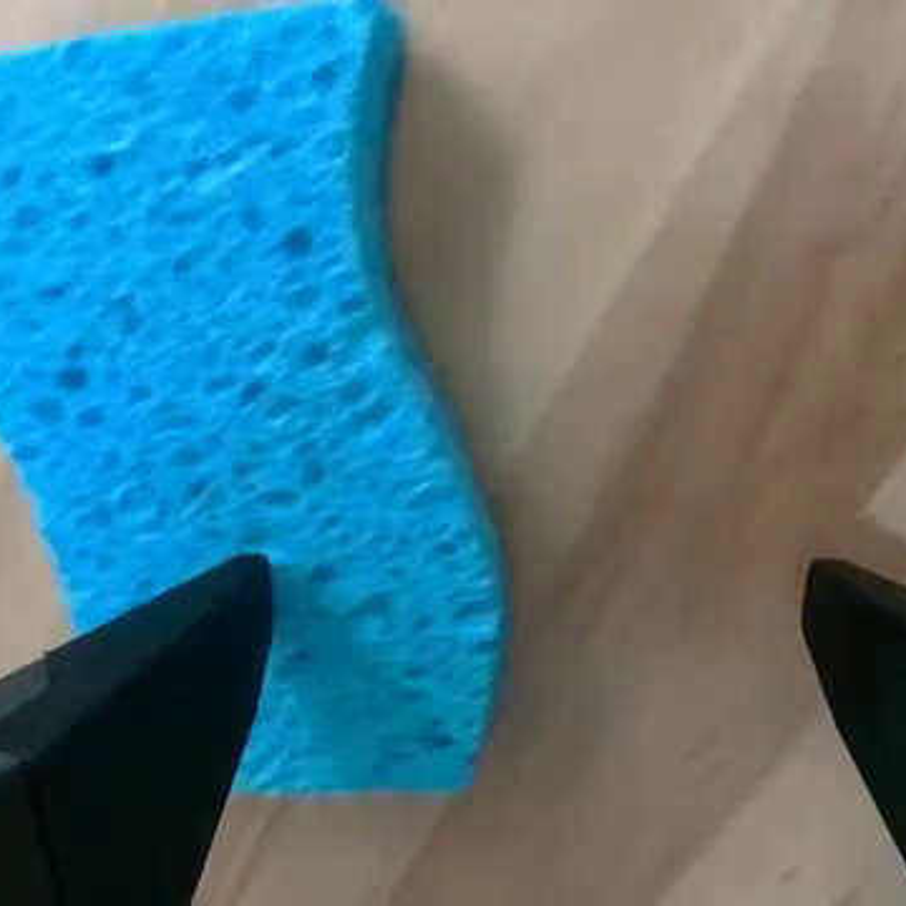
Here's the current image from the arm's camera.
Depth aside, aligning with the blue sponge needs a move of 48 millimetres to the left and 31 millimetres up.
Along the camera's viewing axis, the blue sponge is 107 millimetres out.
